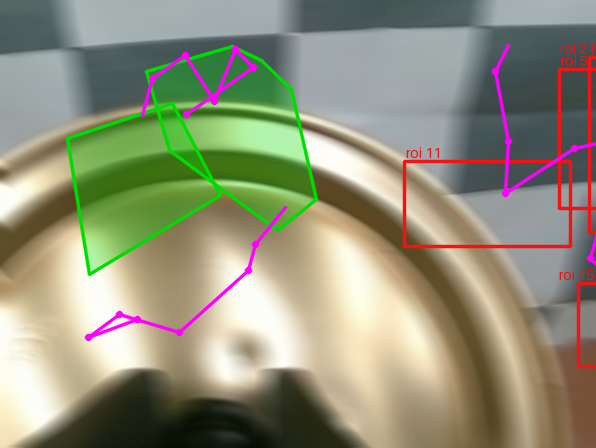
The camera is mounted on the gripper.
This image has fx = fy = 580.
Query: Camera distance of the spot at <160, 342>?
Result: 144 mm
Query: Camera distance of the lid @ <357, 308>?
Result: 155 mm
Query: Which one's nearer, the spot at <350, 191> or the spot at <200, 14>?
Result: the spot at <350, 191>
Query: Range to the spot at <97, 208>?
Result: 151 mm
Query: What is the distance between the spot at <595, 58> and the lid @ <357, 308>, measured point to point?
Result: 449 mm
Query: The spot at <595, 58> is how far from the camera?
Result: 501 mm
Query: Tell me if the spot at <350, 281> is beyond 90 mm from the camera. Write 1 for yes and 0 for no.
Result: 1
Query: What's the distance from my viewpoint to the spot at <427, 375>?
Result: 154 mm
